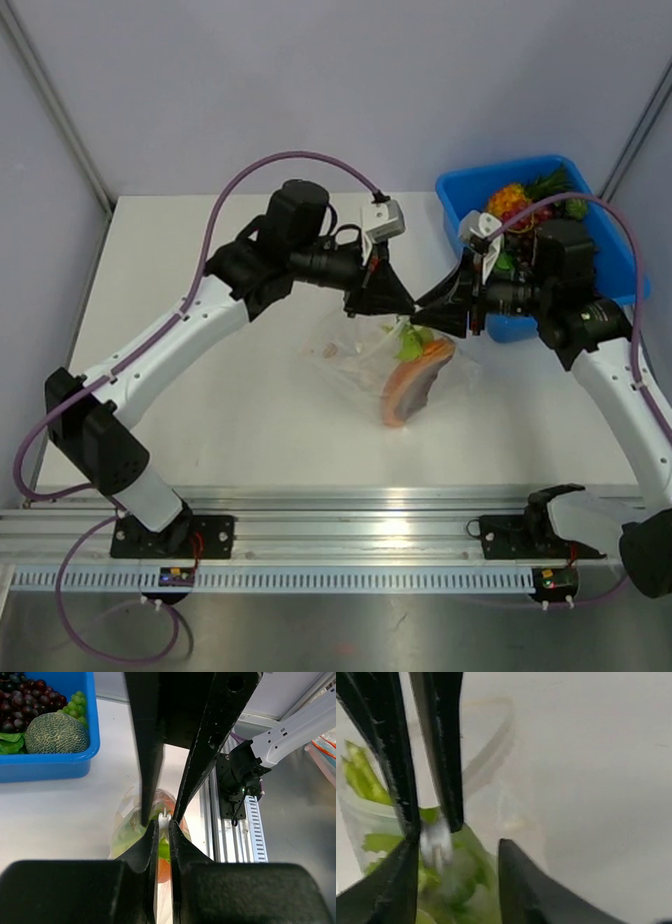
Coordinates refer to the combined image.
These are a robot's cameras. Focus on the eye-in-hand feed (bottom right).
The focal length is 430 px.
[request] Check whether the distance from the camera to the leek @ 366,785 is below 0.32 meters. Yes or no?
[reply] Yes.
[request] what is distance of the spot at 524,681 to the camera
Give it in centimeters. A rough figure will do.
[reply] About 57 centimeters.
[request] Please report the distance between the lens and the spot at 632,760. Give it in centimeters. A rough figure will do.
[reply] About 50 centimeters.
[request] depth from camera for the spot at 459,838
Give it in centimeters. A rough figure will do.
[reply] About 14 centimeters.
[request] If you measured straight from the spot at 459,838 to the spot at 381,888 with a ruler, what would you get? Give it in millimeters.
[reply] About 49 millimeters.
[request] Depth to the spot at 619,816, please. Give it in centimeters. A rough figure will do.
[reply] About 47 centimeters.
